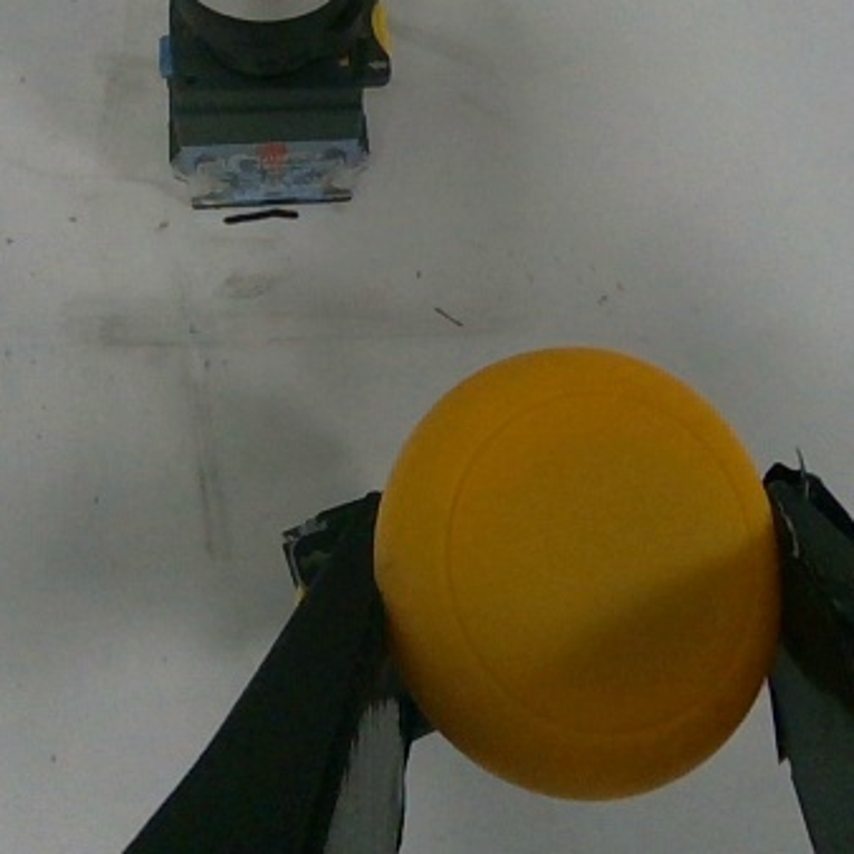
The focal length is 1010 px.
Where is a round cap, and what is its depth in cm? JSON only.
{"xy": [579, 547], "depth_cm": 8.5}
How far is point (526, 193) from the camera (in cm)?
21.5
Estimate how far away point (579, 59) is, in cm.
23.1
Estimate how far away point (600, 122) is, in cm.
22.5
